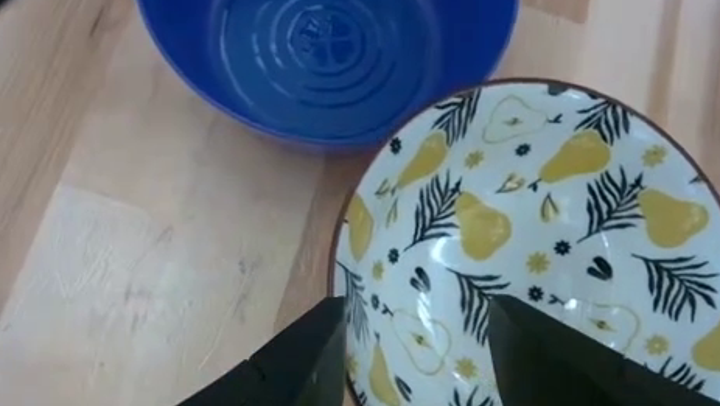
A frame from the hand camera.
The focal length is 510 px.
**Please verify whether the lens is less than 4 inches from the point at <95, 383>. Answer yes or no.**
no

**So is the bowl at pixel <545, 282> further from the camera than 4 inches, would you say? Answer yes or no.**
yes

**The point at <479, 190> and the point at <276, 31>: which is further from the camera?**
the point at <276, 31>

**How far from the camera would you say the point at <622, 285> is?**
6.4 inches

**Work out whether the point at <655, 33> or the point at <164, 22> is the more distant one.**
the point at <655, 33>

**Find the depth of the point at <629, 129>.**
6.0 inches

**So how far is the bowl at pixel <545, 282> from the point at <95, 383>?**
6.3 inches

